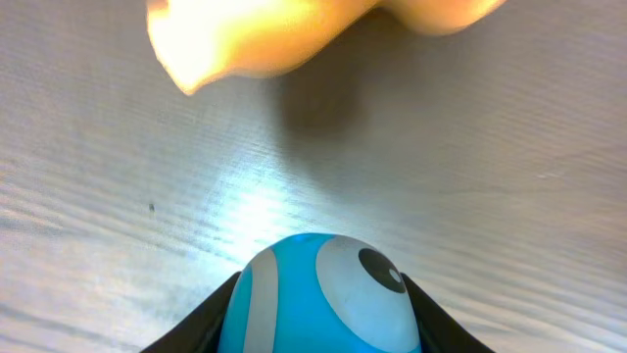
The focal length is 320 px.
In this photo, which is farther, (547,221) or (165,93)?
(547,221)

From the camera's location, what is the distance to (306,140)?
0.163m

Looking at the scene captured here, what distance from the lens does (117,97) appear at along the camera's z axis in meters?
0.155

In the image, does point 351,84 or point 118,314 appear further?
point 118,314

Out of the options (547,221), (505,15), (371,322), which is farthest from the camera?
(547,221)

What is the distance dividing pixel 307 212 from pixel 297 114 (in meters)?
0.053

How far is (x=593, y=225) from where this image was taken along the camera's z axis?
18.0 cm

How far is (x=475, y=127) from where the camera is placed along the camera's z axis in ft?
0.536

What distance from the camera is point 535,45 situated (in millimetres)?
153

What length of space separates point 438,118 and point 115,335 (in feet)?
0.744

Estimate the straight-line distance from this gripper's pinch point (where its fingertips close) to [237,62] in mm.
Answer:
77

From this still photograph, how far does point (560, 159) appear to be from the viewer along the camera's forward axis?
6.66 inches

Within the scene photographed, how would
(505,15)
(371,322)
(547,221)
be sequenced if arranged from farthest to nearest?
(547,221)
(505,15)
(371,322)

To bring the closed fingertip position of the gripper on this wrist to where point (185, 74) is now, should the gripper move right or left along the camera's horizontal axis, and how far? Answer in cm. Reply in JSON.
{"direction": "left", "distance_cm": 4.2}

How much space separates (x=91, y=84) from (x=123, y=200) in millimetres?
60

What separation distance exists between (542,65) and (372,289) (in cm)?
15.3

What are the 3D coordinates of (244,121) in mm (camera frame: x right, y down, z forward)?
(-36, -28, 160)

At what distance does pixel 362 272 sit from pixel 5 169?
196 millimetres

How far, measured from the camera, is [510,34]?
5.97 inches

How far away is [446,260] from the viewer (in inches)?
7.24

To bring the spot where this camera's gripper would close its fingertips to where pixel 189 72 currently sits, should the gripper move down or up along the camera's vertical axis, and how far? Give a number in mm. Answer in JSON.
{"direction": "up", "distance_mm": 68}

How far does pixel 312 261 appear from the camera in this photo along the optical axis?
0.247 ft

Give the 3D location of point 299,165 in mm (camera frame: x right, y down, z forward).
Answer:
(-9, -6, 167)

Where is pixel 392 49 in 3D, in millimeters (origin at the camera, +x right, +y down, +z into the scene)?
(37, -61, 152)

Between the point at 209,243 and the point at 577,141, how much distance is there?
0.676ft

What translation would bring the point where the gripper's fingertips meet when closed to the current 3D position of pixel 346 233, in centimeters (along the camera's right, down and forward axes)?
(1.8, -0.2, 8.3)

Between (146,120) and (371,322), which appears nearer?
(371,322)
